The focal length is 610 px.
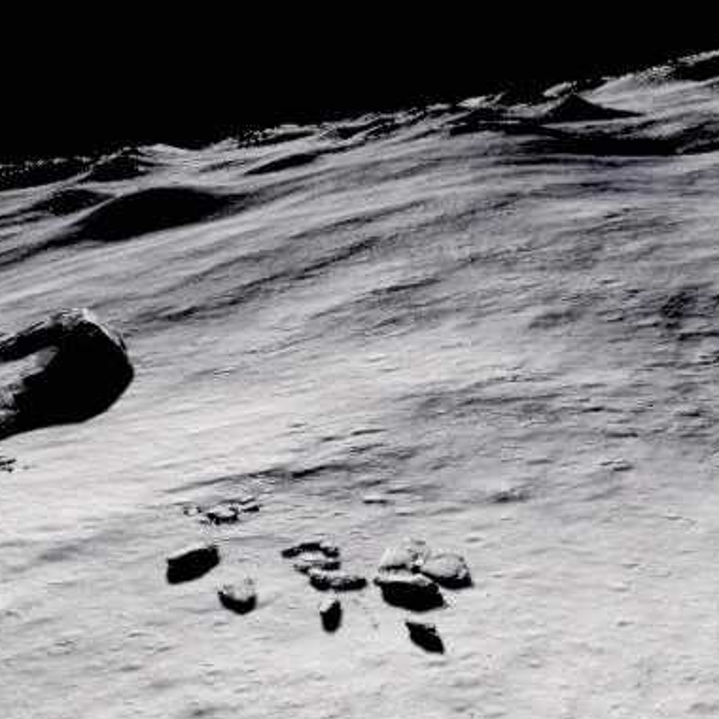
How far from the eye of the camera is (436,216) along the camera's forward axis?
79966mm

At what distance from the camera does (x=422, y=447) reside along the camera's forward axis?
2254cm

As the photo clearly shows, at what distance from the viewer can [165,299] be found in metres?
70.0

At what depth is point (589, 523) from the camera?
16.5 metres

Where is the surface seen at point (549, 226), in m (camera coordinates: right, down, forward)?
(20.12, -13.98, 63.69)

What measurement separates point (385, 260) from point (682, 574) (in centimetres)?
5401

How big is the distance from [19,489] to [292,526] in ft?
38.7

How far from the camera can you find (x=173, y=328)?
194ft

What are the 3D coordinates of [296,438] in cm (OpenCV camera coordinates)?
(-259, 328, 2509)

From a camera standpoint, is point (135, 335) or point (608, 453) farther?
point (135, 335)

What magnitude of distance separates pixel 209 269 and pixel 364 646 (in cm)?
7372

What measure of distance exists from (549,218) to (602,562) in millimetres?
58891

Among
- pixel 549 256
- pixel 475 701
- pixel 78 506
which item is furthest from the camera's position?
pixel 549 256

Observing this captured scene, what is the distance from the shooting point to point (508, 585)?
13.6m

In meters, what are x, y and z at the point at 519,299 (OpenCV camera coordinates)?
(11.73, -4.30, 43.99)

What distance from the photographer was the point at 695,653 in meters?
10.9

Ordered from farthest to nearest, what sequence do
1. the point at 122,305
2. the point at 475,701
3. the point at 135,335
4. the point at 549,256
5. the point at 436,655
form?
1. the point at 122,305
2. the point at 135,335
3. the point at 549,256
4. the point at 436,655
5. the point at 475,701

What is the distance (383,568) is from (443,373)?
17.8m

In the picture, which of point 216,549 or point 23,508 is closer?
point 216,549

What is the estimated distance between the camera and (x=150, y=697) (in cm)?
1046

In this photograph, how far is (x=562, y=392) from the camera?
26792mm

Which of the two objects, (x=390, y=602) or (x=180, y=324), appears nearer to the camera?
(x=390, y=602)

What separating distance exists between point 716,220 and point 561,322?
93.0ft
